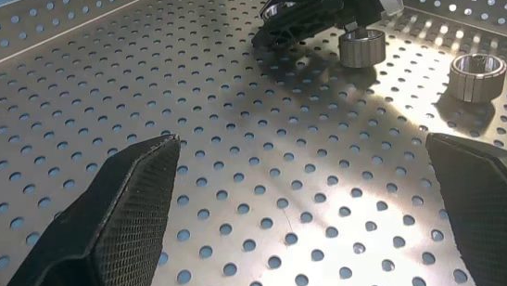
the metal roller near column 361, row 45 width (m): 0.034
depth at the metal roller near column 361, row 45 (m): 0.274
